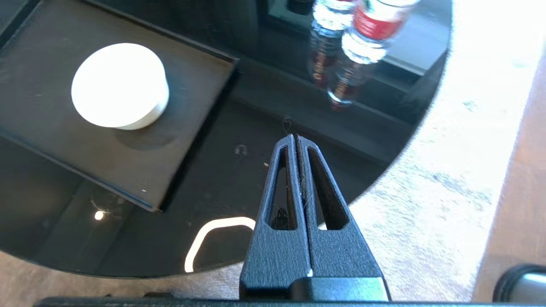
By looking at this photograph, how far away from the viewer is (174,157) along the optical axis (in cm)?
39.1

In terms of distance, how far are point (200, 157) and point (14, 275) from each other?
832 mm

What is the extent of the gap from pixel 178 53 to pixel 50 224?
12.08 inches

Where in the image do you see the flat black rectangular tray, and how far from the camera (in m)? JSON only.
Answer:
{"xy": [51, 140], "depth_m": 0.400}

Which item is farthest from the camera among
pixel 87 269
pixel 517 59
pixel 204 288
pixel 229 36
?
pixel 517 59

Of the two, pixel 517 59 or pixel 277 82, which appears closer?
pixel 277 82

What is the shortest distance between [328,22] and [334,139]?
0.179m

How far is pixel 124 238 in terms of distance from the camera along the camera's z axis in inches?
14.63

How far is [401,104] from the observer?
1.350ft

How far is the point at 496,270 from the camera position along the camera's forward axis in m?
0.760

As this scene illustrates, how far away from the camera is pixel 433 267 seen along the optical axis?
76.6cm

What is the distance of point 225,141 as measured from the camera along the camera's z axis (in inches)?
15.86

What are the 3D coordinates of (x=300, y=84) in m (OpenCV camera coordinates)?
(0.043, -0.109, 0.425)

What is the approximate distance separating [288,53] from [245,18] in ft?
0.321

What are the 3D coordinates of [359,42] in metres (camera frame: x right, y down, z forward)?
(0.121, -0.157, 0.383)

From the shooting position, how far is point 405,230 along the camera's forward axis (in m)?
0.797

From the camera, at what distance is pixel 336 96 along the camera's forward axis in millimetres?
418

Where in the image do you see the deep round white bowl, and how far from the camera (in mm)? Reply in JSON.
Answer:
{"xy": [120, 85], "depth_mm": 375}

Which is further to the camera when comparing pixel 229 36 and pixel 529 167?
pixel 529 167
